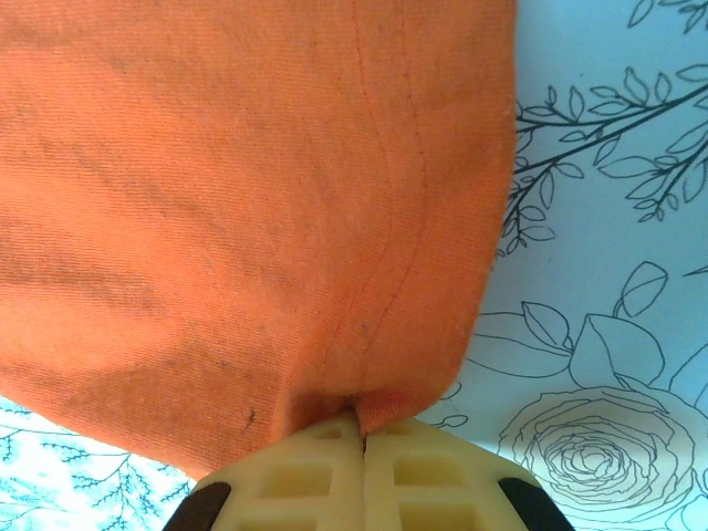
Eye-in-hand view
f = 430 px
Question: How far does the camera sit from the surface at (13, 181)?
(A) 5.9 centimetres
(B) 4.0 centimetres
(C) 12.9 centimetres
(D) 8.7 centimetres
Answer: D

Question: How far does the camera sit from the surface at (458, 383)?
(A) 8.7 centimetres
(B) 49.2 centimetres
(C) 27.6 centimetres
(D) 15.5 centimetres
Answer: A

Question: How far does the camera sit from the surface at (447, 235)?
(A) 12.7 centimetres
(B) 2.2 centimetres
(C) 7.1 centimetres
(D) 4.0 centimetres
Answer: C

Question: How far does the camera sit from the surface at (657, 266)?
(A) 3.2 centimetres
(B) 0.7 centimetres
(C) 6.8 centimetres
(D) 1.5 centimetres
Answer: C

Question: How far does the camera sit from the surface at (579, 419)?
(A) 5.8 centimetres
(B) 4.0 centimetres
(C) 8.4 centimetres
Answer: C

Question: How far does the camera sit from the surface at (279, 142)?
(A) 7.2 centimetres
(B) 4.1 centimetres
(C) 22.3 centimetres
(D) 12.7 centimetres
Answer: A

